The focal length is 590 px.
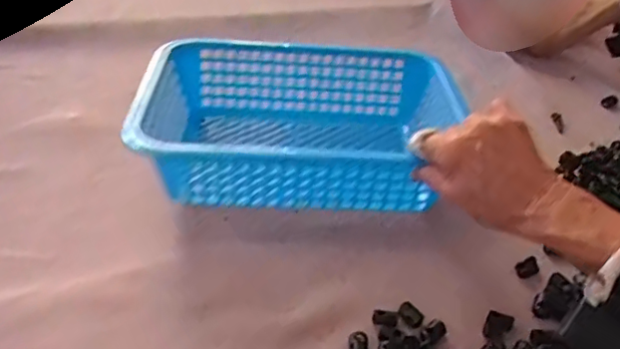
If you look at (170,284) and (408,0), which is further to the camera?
(408,0)

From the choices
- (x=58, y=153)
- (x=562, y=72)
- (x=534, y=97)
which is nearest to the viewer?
(x=58, y=153)

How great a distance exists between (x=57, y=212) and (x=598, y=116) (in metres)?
0.602

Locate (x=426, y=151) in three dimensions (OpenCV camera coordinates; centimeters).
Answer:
(8.7, -1.8, 44.0)

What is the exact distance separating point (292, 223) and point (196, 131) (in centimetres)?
15.8

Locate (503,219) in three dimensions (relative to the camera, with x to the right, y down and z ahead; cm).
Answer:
(13.3, 3.1, 40.3)

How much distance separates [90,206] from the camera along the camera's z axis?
0.534 m

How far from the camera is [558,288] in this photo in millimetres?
490

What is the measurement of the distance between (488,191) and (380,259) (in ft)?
0.477

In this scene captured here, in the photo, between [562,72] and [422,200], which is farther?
[562,72]

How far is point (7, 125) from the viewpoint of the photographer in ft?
2.041

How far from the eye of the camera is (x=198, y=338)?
0.428m

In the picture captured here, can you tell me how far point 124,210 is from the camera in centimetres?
52.9

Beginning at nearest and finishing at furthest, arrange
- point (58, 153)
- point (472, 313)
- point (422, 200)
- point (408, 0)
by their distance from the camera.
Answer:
point (472, 313) < point (422, 200) < point (58, 153) < point (408, 0)

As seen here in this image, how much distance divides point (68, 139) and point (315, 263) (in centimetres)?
30.9

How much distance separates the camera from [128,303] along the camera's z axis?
447 millimetres

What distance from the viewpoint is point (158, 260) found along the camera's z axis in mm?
477

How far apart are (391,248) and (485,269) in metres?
0.082

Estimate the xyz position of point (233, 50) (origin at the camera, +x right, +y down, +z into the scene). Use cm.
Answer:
(-8.2, -13.3, 62.7)

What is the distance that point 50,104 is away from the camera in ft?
2.160

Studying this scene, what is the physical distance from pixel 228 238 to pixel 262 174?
62 mm

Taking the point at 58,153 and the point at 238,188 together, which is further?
the point at 58,153

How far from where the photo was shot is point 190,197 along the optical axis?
1.687ft
